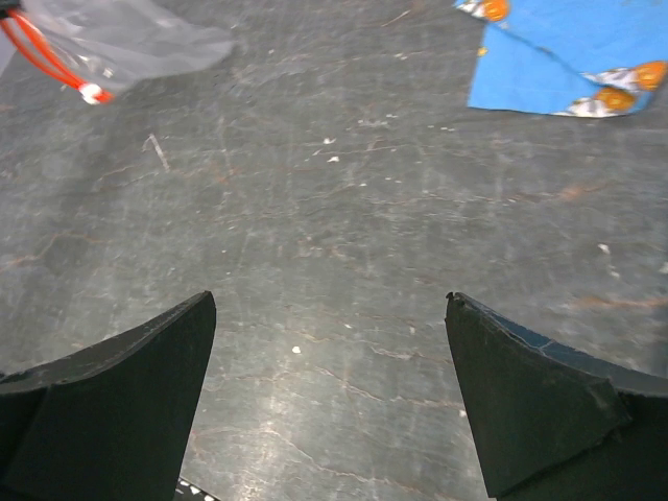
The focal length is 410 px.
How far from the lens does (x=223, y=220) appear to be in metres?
0.453

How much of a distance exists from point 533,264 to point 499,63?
21.6cm

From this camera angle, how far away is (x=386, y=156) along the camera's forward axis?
1.391 ft

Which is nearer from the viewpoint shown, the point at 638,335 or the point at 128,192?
the point at 638,335

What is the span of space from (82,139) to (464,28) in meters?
0.507

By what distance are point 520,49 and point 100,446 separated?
18.96 inches

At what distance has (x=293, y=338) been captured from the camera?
39.3 centimetres

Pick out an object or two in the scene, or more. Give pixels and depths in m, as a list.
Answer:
- bag [136,38]: 0.582 m

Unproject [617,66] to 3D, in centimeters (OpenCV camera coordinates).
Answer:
(26.5, -17.3, 37.6)

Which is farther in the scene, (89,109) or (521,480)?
(89,109)

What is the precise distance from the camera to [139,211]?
488mm

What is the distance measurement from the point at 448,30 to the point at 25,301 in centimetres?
59.2

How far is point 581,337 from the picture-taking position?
0.331m

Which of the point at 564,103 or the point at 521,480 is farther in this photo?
the point at 564,103

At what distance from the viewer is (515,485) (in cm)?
9.4

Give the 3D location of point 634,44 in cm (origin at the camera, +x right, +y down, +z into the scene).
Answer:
(27.9, -19.3, 37.5)

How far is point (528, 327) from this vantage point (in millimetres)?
343

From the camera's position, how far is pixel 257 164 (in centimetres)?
46.3
